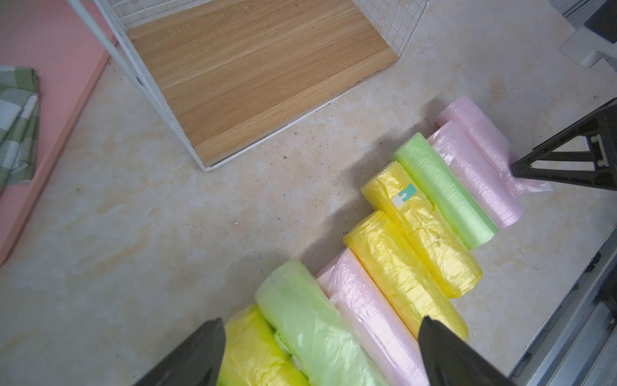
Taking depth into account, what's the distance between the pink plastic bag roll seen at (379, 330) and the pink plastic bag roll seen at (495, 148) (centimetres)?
~24 centimeters
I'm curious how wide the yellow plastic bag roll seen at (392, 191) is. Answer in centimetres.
~4 centimeters
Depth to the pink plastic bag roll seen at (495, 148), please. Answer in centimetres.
~26 centimeters
